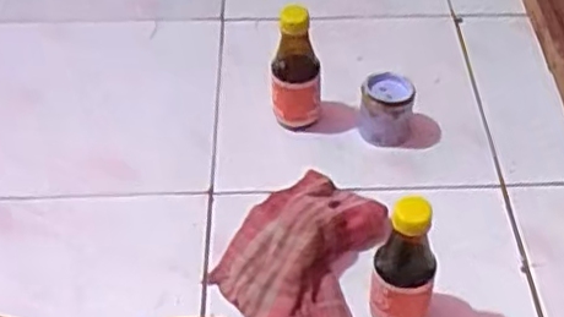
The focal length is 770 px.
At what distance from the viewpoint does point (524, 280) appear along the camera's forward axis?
27.34 inches

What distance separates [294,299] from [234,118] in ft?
1.30

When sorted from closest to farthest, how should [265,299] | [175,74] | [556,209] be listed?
1. [265,299]
2. [556,209]
3. [175,74]

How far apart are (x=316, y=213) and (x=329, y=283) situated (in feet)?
0.21

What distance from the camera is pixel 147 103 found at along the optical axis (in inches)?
44.82

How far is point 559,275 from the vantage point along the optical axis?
2.315 ft

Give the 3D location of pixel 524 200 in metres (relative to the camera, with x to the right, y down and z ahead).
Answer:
(0.249, 0.043, 0.774)

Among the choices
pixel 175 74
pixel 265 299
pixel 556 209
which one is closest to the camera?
pixel 265 299

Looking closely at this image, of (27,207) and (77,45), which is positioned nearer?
(27,207)

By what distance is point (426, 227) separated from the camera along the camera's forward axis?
58.9 cm

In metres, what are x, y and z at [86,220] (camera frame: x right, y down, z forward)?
(-0.197, 0.063, 0.785)

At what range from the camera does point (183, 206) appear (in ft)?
2.57

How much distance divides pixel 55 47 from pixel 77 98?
0.09 m

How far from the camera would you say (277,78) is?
0.84m

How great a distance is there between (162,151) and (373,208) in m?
0.50

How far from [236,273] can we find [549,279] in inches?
11.58

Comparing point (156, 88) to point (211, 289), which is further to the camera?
point (156, 88)

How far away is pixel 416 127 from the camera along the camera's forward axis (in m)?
0.84

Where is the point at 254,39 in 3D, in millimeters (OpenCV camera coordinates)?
(-36, -159, 1030)

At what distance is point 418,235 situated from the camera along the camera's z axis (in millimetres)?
590

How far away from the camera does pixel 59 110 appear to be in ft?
3.85

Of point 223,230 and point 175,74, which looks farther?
point 175,74

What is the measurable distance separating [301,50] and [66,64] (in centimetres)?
48.5
